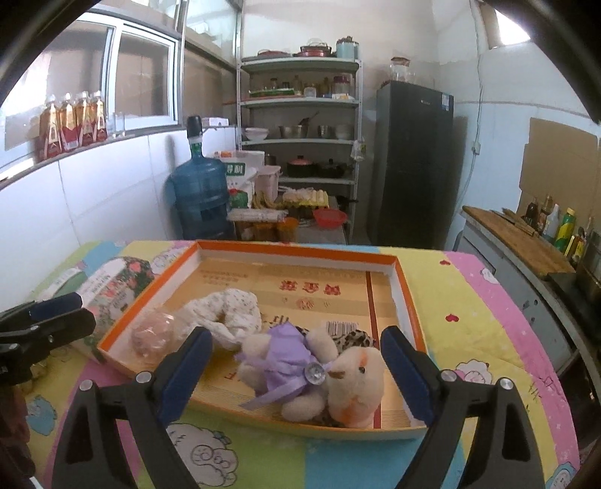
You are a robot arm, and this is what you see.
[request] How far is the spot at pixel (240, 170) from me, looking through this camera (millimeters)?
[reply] 1244 mm.
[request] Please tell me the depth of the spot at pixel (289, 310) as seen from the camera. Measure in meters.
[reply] 0.253 m.
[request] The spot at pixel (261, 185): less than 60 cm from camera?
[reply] No.
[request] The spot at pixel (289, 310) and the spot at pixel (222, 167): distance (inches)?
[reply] 34.6 in.
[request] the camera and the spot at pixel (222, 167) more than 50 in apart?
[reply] No.
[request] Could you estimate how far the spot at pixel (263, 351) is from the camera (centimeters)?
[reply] 14.4 cm.
